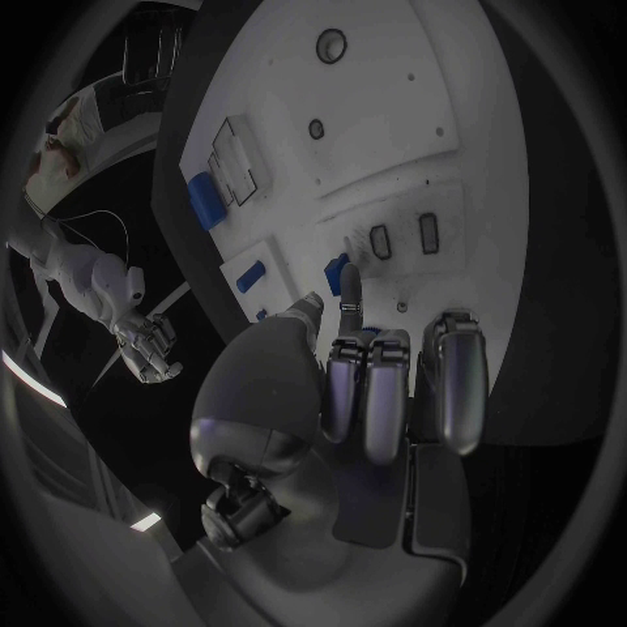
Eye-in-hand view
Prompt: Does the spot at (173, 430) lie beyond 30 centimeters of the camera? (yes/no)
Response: Yes

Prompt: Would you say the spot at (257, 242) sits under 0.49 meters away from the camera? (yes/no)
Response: Yes

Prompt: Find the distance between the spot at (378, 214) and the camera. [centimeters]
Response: Around 11.7 centimeters

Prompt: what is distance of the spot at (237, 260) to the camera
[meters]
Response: Around 0.233 meters

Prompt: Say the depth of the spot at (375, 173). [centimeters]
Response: Around 10.2 centimeters

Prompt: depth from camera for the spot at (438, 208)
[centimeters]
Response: Around 9.2 centimeters

